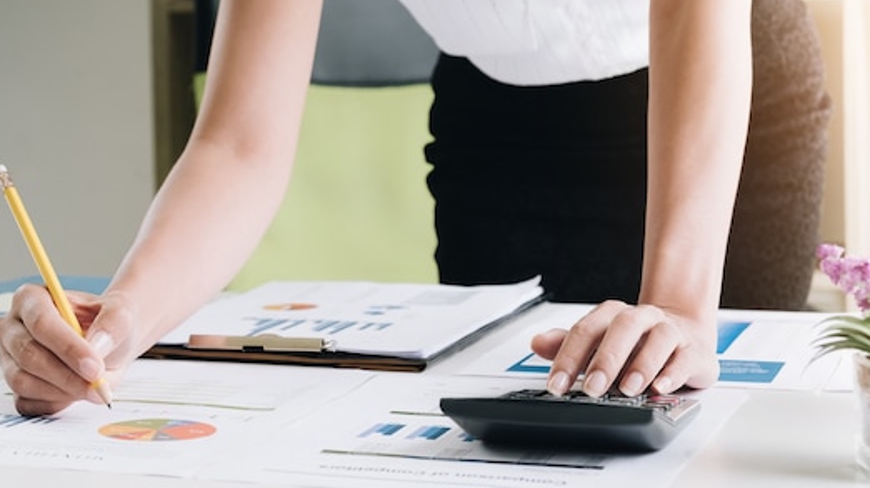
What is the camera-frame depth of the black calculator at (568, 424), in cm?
147.8
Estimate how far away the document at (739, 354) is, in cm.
178.7
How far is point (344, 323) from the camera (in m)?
1.926
